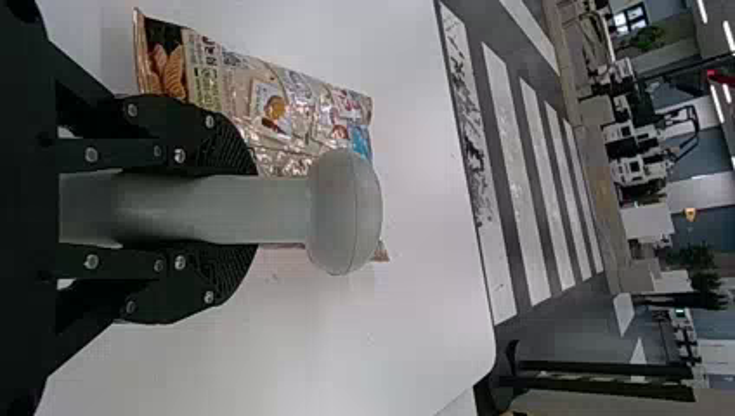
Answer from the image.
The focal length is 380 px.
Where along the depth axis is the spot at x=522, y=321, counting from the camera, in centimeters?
266.3 centimeters

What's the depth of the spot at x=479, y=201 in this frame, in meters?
2.516 meters

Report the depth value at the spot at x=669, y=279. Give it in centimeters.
846.3 centimeters

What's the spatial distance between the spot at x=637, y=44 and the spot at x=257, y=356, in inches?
603.9 inches

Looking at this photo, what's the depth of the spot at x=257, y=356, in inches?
10.6 inches

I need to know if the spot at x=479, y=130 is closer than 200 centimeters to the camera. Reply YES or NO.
NO

